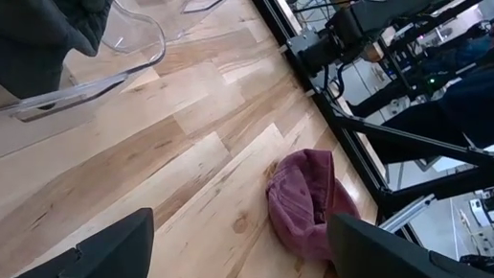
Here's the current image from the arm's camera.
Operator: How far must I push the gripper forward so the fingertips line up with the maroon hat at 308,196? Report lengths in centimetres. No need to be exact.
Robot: 33 centimetres
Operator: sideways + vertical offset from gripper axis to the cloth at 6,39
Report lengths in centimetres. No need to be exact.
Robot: left 12 centimetres, up 7 centimetres
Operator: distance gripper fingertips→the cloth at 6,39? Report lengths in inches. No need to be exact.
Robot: 6 inches
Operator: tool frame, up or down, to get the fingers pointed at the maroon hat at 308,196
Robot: down
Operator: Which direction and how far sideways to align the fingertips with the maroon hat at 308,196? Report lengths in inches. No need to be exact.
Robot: right 5 inches
